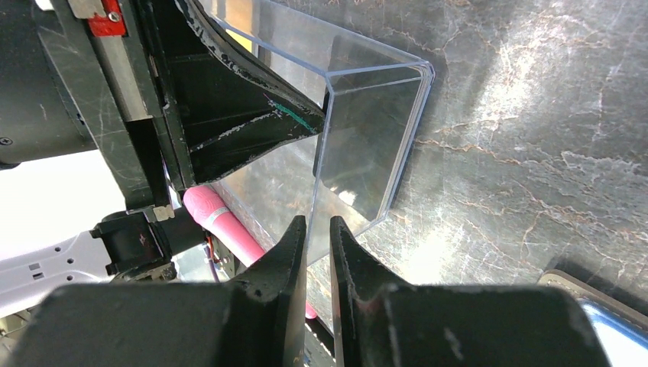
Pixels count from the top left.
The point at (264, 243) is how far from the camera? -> about 0.365 m
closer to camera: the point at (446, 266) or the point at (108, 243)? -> the point at (446, 266)
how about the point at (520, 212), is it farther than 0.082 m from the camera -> yes
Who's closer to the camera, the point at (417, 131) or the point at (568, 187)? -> the point at (568, 187)
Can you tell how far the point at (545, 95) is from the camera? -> about 0.114 m
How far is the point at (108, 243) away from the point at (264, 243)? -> about 0.199 m
